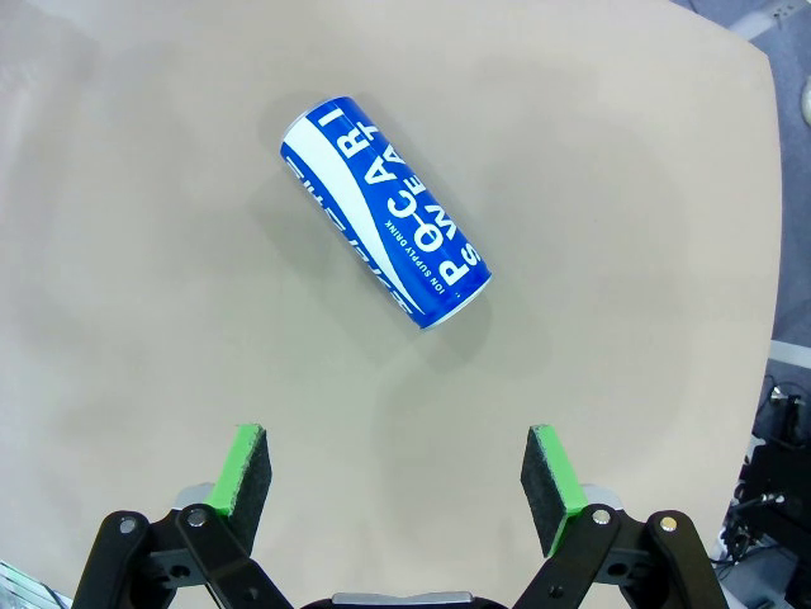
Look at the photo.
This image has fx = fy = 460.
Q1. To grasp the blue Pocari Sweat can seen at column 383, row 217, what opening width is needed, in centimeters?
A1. 5.1

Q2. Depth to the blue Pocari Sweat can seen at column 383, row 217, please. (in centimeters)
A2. 22.8

